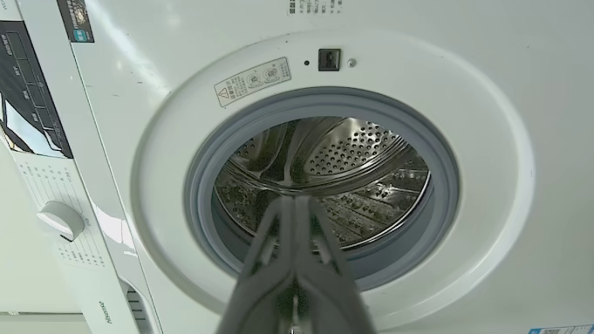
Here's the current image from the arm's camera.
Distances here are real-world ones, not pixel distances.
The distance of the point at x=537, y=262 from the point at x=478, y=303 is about 0.104 m.
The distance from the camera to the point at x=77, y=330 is 1.389 m.
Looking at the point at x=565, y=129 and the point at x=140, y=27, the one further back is the point at x=565, y=129.
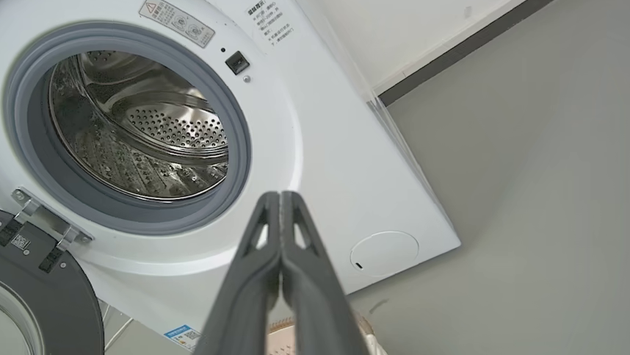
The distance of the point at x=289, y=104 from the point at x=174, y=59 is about 0.151 m.
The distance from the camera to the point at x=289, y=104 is 0.463 m.
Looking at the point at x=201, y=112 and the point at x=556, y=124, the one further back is the point at x=201, y=112.
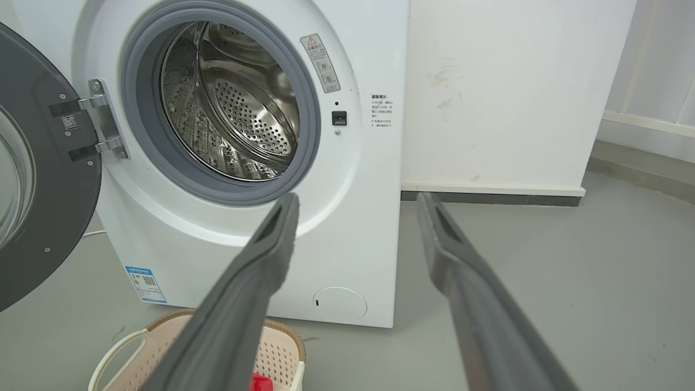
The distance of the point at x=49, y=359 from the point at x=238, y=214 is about 0.559 m.
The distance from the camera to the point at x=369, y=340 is 0.667 m.
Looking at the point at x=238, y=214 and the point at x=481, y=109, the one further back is the point at x=481, y=109.
